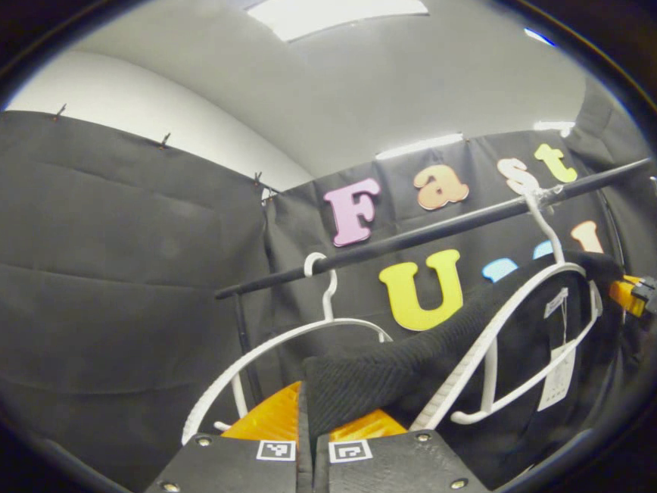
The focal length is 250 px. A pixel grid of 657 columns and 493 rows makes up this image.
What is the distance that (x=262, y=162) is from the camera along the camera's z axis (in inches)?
73.17

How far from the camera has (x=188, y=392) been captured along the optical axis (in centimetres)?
58.7

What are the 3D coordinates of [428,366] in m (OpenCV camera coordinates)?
(0.056, 0.073, 0.109)

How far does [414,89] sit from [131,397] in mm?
2911

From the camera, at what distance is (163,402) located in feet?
1.625

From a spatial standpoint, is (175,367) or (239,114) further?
(239,114)

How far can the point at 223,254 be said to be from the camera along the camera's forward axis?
100.6 centimetres

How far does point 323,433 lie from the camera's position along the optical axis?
0.220 ft

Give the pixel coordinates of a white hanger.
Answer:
(493,338)

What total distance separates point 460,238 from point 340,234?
1.784ft

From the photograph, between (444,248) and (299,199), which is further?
(299,199)

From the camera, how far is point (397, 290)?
2.846 feet

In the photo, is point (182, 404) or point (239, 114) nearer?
point (182, 404)

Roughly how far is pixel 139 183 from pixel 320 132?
1.912 metres

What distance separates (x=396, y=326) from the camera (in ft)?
2.730

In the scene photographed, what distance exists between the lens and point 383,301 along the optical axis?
35.03 inches

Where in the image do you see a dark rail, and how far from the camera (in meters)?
(432,230), 0.282 meters

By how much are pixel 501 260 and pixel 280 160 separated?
207.2 centimetres

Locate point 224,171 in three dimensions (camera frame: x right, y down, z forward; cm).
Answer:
(-59.4, -50.5, 125.4)
